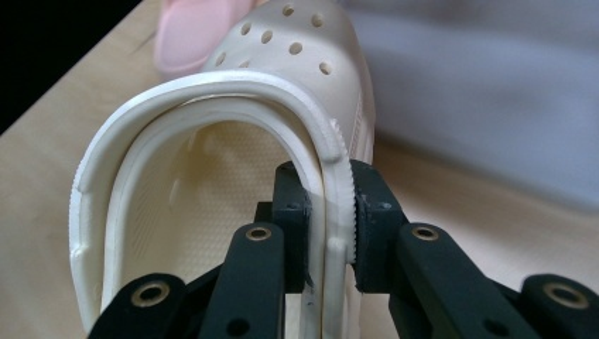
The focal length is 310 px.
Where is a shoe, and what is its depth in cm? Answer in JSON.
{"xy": [180, 122], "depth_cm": 9.0}
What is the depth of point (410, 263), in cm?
6.5
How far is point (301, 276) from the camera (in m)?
0.081
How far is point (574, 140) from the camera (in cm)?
17.3
